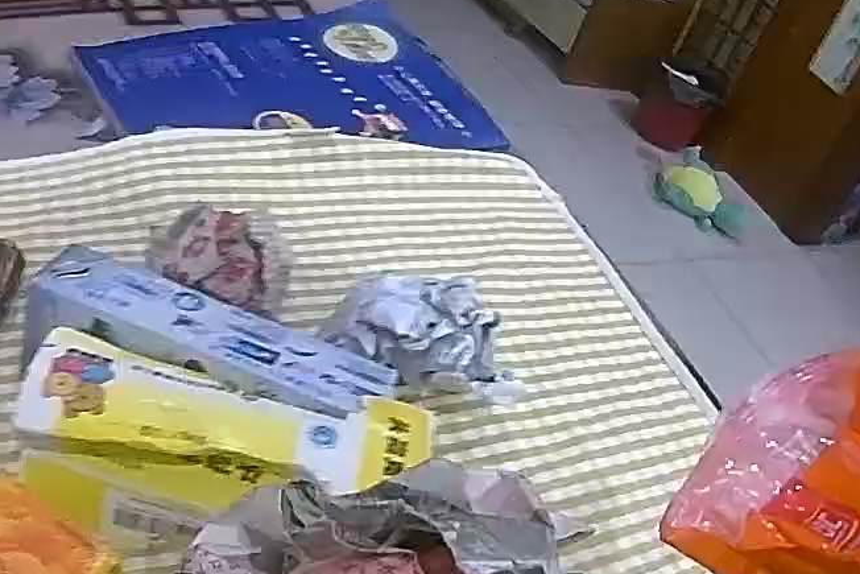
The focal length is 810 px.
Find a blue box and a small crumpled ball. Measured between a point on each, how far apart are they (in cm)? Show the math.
Blue box: at (194, 327), depth ≈ 29.5 cm
Small crumpled ball: at (220, 255), depth ≈ 30.8 cm
Gap in the image plane ≈ 3.0 cm
Depth gap = 30.8 − 29.5 = 1.3 cm
Straight-line distance = √(gap in the image plane² + depth gap²) = √(3.0² + 1.3²) = 3.3 cm
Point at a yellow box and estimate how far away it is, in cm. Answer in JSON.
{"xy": [207, 420], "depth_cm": 26.5}
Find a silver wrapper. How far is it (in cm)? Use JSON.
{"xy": [425, 334], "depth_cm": 33.1}
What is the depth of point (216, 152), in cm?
43.3
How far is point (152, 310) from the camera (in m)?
0.29
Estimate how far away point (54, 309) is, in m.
0.29
